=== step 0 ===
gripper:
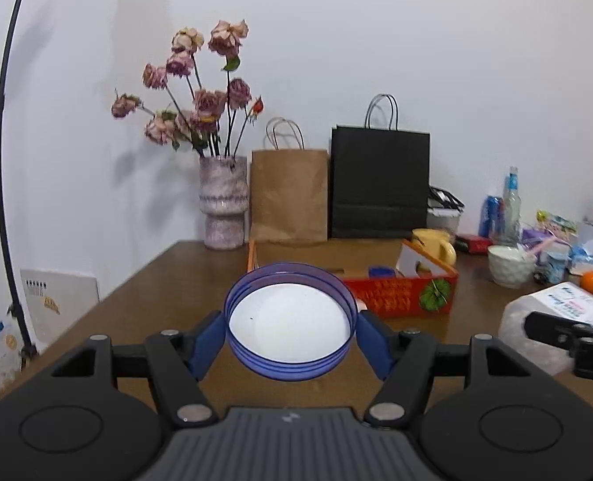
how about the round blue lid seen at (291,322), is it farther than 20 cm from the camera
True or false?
false
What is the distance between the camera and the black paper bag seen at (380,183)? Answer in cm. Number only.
79.0
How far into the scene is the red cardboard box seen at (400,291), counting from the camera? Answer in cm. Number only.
46.2
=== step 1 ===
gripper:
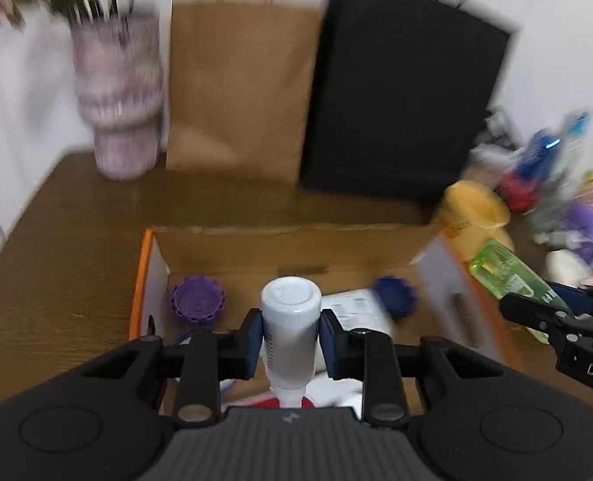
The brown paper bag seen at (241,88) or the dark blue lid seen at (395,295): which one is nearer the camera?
dark blue lid
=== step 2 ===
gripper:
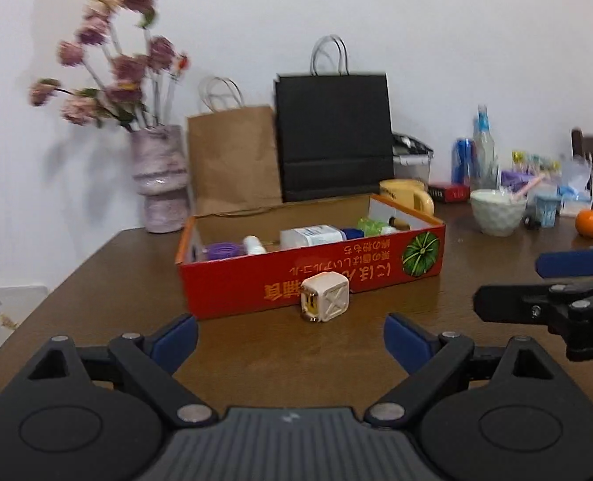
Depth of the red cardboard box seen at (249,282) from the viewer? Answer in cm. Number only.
34.3
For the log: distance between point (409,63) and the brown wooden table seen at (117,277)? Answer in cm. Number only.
83.9
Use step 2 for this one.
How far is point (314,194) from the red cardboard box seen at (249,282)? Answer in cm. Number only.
40.8
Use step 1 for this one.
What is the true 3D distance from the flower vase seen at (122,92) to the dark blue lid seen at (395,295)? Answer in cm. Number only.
41.1
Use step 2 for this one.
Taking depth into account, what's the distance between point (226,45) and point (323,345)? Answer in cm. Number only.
71.6
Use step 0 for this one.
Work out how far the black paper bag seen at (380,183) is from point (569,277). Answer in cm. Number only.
57.2
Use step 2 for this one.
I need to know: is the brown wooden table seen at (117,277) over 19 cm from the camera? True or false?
true
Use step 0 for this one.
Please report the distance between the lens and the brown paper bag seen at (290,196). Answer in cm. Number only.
84.2
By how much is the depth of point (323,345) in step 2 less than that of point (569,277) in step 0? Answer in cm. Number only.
33.3
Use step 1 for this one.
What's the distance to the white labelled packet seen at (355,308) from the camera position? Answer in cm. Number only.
30.0
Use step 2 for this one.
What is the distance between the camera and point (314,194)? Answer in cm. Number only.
71.4
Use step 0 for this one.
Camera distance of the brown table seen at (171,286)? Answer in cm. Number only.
57.7
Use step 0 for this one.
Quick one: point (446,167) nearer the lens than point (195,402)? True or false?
false
